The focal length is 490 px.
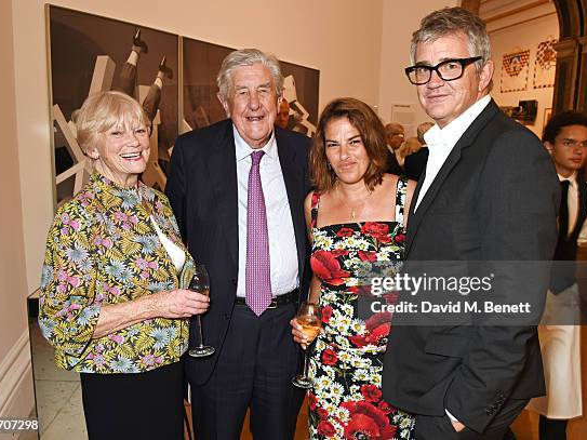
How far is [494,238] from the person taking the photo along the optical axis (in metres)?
1.23

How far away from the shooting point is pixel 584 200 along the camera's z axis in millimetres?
2780

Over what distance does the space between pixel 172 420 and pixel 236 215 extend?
81 centimetres

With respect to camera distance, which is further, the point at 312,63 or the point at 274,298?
the point at 312,63

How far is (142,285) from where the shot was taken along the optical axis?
1620mm

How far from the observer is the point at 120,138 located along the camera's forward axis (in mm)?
1644

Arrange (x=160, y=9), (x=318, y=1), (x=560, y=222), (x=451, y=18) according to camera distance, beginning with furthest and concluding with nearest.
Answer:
(x=318, y=1), (x=160, y=9), (x=560, y=222), (x=451, y=18)

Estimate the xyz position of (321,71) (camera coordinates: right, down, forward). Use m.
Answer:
(0.33, -1.74, 5.74)

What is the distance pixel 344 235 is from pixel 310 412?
2.43 feet

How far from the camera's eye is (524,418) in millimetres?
3317

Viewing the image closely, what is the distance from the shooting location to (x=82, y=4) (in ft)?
9.54

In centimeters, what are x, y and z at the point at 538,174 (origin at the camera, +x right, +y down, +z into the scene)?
(61, -11, 120)

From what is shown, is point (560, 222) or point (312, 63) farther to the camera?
point (312, 63)

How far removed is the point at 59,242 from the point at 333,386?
1101mm

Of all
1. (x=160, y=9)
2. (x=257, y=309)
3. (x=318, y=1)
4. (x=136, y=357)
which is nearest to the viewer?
(x=136, y=357)

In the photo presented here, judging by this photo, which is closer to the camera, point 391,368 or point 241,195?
point 391,368

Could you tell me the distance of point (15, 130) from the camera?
280 centimetres

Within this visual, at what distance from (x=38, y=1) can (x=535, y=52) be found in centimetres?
1224

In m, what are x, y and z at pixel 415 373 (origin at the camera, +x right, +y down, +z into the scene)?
(0.37, 0.46, 1.48)

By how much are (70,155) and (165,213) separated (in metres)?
1.42

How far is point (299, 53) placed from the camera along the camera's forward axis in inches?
210

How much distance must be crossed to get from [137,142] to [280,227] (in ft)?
2.28

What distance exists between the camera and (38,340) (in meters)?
2.29
